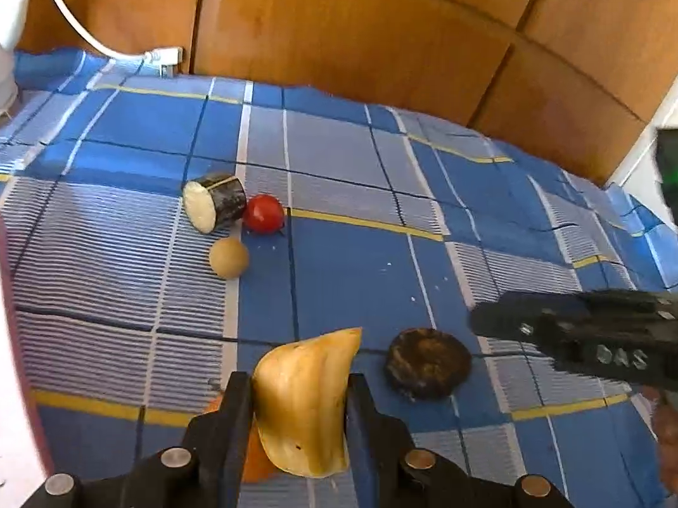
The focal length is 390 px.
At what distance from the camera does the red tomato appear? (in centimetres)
24.6 centimeters

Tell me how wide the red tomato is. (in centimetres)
2.7 centimeters

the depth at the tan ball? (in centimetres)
21.9 centimeters

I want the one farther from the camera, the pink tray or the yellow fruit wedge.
the pink tray

